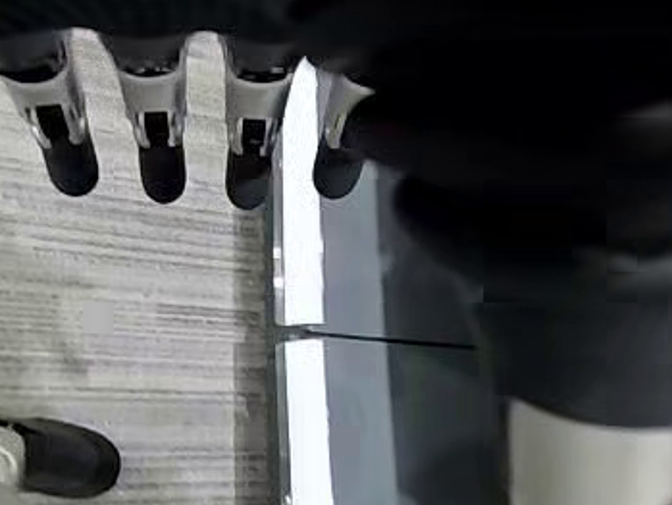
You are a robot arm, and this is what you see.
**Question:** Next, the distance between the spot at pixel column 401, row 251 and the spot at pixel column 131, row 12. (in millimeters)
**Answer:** 531

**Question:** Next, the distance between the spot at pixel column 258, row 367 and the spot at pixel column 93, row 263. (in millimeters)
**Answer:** 211

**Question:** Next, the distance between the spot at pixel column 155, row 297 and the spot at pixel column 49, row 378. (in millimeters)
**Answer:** 135

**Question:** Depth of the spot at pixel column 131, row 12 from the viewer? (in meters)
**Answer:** 0.080

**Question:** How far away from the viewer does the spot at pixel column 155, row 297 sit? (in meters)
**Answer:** 0.618

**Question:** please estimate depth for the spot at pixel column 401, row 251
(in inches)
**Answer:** 23.7

